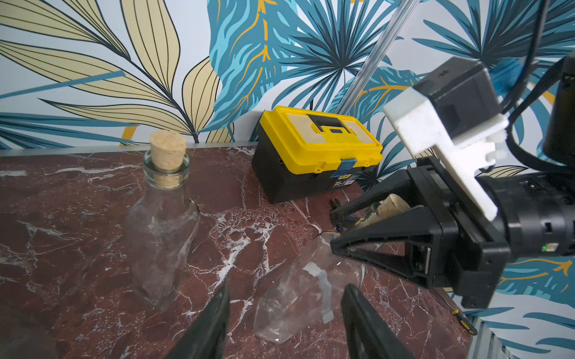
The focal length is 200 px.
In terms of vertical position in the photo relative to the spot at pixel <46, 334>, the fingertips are further up.
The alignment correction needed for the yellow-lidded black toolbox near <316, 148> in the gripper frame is 62 mm right and 50 mm down.
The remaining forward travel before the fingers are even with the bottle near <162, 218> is 75 mm.
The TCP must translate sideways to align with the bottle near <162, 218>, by 104 mm left.
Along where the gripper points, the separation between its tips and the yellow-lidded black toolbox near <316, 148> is 341 mm.
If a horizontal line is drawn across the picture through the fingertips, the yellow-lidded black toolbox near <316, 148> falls above it.
